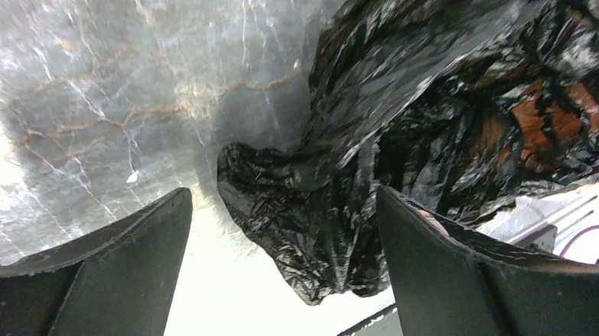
If the jaws kept going straight ahead, would they pass within 2 inches of the trash bag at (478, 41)?
Answer: No
What forward distance along the approach axis separates the fingertips from the trash bag? Give it in inches. Just the number.
Answer: 1.3
